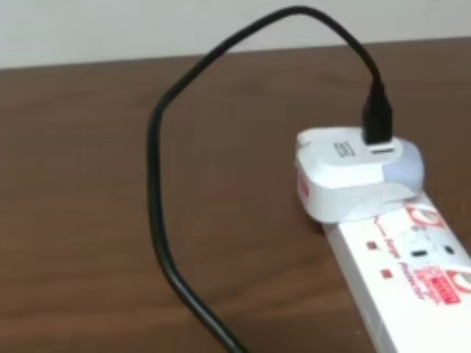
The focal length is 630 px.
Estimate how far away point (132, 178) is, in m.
0.433
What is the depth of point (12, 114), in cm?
51.6
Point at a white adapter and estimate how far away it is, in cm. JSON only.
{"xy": [360, 178], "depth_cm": 34.3}
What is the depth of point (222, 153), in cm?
45.9
